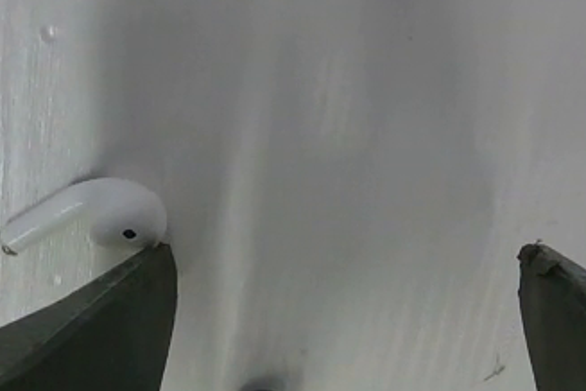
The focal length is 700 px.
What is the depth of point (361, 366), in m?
0.172
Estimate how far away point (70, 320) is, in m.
0.100
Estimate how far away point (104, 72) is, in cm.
13.8
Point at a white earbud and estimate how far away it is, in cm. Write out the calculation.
Location: (126, 214)
Endpoints: (16, 217), (164, 211)
Size in pixels = sqrt((164 - 16)^2 + (217 - 211)^2) = 148 px
Physical size ≈ 3.0 cm
Depth = focal length * physical size / size in pixels = 700 * 3.0 / 148 = 14.2 cm
